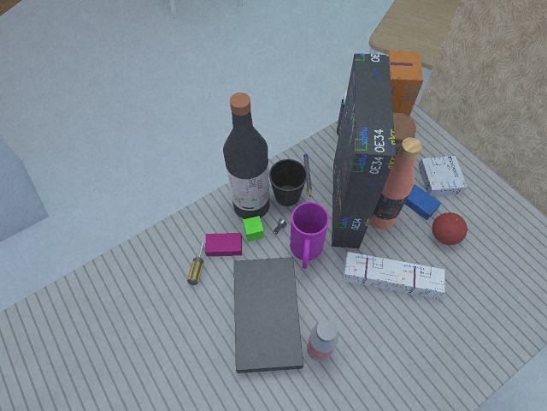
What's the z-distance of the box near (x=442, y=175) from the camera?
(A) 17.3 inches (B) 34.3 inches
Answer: B
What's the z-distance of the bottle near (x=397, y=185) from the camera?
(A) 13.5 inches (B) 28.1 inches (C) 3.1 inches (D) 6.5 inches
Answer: B
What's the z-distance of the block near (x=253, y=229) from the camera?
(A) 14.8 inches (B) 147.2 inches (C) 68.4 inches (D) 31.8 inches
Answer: D
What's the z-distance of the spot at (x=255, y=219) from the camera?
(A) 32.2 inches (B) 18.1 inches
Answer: A
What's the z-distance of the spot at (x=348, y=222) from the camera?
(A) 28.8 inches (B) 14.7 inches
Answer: A
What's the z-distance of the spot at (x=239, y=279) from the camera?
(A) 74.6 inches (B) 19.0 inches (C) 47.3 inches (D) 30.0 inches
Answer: D
